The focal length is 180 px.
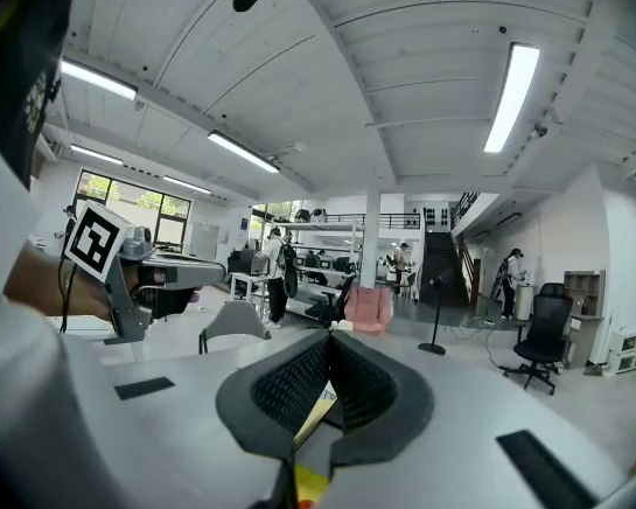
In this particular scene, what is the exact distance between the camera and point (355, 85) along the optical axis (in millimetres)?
1125

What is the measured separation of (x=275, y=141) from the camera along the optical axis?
243.3 centimetres

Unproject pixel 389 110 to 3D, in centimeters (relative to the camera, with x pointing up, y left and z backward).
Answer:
(157.7, -76.1, -150.6)

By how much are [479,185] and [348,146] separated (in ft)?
7.51

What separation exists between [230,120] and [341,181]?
2.36 metres

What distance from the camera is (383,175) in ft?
9.84

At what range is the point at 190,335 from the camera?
7.196ft

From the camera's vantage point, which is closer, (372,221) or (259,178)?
(372,221)

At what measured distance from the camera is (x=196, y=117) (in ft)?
5.68

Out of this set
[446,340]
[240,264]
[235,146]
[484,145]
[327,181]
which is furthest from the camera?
[327,181]

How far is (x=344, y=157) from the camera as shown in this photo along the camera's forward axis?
2.62 metres

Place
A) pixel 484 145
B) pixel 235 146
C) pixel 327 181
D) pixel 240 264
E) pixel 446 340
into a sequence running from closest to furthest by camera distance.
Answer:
pixel 484 145
pixel 235 146
pixel 446 340
pixel 240 264
pixel 327 181

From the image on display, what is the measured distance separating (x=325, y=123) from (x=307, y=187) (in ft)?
6.48

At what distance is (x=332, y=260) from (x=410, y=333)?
6.233ft

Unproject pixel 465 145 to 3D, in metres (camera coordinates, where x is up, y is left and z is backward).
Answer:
(1.428, -1.924, -1.649)

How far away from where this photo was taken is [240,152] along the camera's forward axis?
7.054 feet

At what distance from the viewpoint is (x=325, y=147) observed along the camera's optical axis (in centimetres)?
244.4

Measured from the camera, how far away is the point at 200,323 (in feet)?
8.55

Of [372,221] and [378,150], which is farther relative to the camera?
[372,221]

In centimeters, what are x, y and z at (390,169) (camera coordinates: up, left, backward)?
(130.4, -110.7, -242.9)

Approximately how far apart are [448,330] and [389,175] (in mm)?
2781

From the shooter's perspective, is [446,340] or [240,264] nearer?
[446,340]

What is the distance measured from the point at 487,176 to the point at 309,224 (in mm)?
3320
